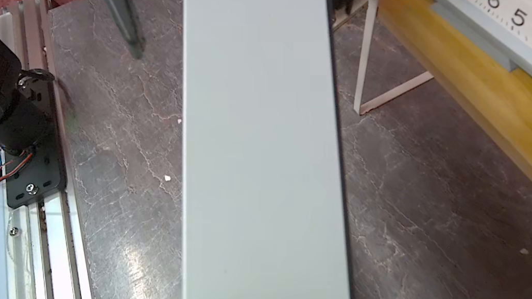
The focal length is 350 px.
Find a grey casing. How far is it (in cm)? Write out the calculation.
Pixel: (264, 164)
Edges: (182, 187), (343, 182)
Apparent size = sqrt((343 - 182)^2 + (187 - 182)^2) = 161 px
Physical size ≈ 4.0 cm
Distance = focal length * physical size / apparent size = 350 * 4.0 / 161 = 8.7 cm
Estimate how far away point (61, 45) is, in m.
0.576
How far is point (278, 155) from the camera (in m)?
0.088
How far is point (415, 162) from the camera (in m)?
0.409
